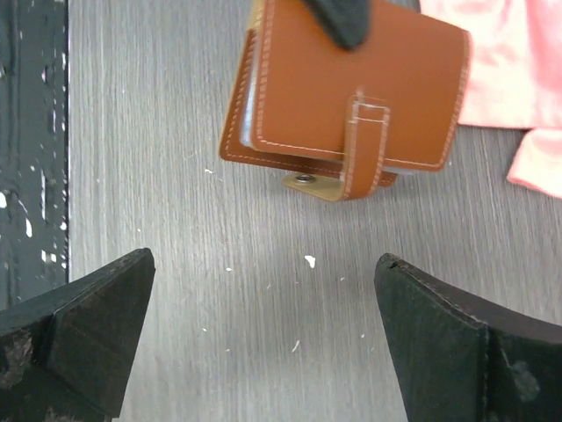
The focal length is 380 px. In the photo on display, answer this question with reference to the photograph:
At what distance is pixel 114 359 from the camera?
0.373ft

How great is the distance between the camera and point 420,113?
17.7 cm

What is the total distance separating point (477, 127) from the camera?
29.8 centimetres

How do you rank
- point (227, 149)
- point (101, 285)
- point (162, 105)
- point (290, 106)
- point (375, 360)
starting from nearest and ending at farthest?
point (101, 285) → point (290, 106) → point (227, 149) → point (375, 360) → point (162, 105)

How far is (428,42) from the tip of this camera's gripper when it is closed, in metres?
0.122

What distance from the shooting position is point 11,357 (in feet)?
0.222

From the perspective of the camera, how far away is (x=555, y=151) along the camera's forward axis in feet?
0.921

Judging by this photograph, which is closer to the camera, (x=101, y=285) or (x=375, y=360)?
(x=101, y=285)

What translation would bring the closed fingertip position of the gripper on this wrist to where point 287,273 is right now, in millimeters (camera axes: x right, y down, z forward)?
(12, 28, 141)

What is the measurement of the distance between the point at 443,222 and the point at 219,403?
0.711ft

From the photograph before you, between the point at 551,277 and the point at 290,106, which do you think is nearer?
the point at 290,106

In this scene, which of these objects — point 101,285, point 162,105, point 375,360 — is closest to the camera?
point 101,285

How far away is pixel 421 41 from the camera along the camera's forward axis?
171mm

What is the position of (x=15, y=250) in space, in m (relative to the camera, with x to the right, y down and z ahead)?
(-0.213, 0.031, 0.295)

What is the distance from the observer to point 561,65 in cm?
26.3

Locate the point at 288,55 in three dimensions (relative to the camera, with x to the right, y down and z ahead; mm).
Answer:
(3, -60, 149)

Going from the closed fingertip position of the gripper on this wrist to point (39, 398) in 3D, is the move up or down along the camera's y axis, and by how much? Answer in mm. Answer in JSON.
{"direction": "down", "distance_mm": 19}

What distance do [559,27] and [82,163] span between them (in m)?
0.358

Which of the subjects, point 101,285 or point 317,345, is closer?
point 101,285

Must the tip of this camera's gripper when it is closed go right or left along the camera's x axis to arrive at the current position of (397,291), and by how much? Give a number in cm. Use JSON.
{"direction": "right", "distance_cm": 4.6}

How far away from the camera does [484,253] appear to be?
28.8 cm

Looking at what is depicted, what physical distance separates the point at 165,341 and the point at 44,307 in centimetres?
21.4

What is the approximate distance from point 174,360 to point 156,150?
0.539ft

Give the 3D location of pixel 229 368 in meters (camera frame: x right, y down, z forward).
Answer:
(-0.039, 0.119, 0.283)

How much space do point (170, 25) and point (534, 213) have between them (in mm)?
324

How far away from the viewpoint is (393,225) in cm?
29.2

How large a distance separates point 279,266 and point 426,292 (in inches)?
7.56
